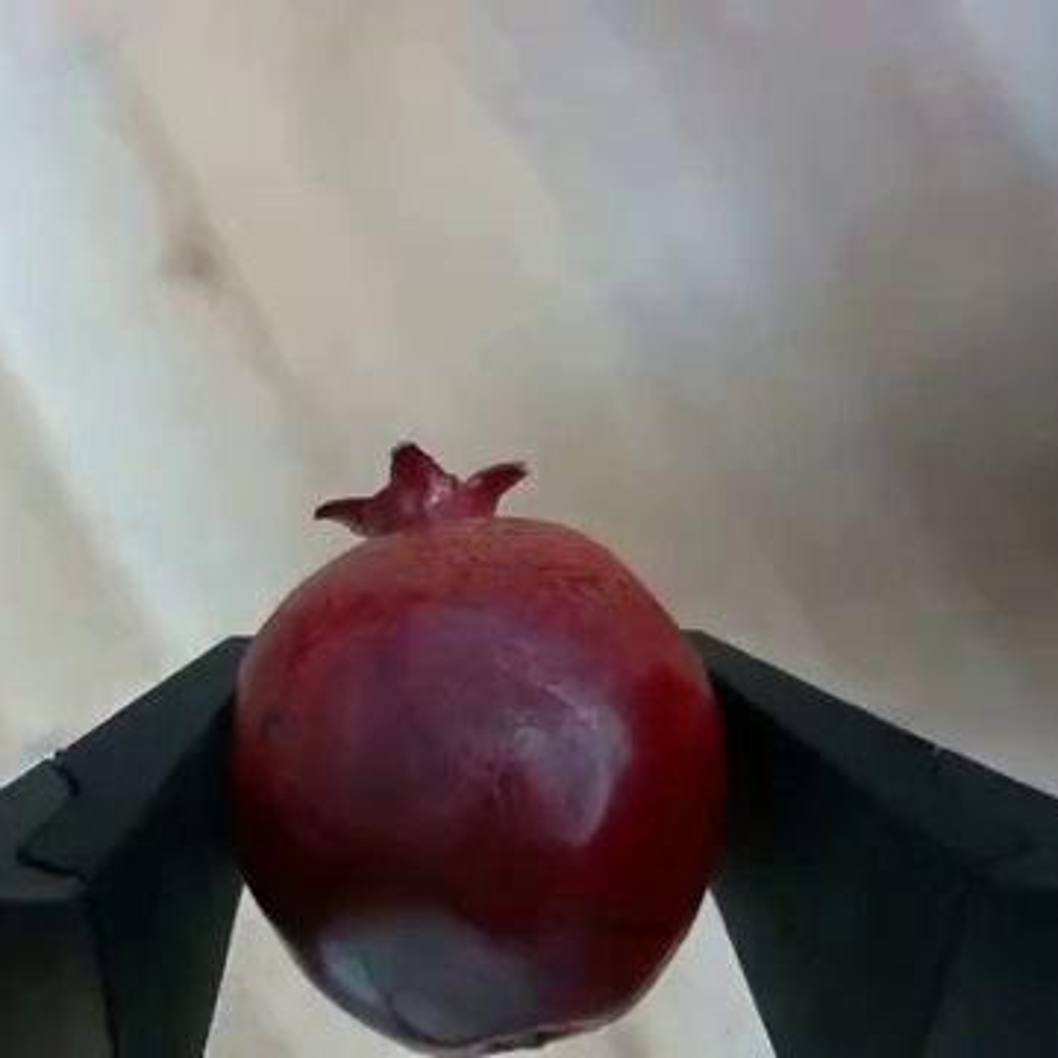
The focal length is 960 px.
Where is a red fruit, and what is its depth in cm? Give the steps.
Pixel: (477, 730)
Endpoints: (292, 598), (660, 966)
Span in pixels = sqrt((660 - 292)^2 + (966 - 598)^2) = 520 px
Actual span ≈ 4.4 cm
Depth = focal length * actual span / span in pixels = 960 * 4.4 / 520 = 8.1 cm
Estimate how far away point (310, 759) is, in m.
0.077
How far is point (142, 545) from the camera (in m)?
0.154
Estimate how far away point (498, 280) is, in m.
0.121
